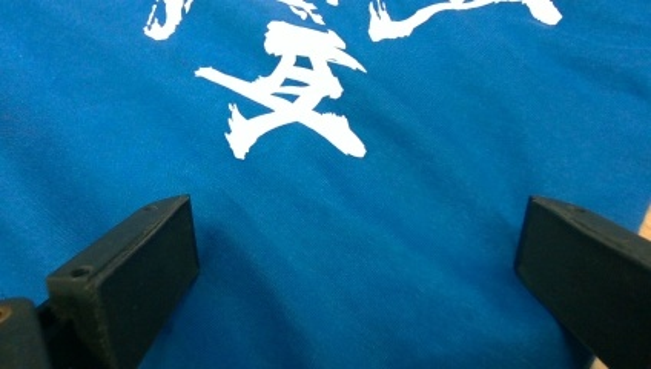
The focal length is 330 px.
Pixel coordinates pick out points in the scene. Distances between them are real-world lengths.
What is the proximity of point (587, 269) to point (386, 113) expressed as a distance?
64 mm

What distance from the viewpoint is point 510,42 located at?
11.2cm

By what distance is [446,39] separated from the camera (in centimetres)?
11.3

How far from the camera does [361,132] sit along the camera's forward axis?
0.342 ft

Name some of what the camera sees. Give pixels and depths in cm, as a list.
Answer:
- white character (287, 93): 11.1 cm
- blue cloth (353, 254): 9.5 cm

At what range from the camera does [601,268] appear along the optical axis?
2.69 inches

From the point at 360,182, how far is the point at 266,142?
32mm

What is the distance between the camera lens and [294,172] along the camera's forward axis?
0.332ft

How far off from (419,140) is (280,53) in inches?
2.28

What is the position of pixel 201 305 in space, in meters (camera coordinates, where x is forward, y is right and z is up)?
(0.093, -0.034, -0.033)

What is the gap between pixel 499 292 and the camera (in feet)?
0.298

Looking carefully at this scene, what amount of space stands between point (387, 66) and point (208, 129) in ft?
0.210

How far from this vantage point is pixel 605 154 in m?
0.097

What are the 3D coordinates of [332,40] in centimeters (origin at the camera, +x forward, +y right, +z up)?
(11.9, 0.3, 5.2)

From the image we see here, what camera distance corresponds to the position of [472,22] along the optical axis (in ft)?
0.376
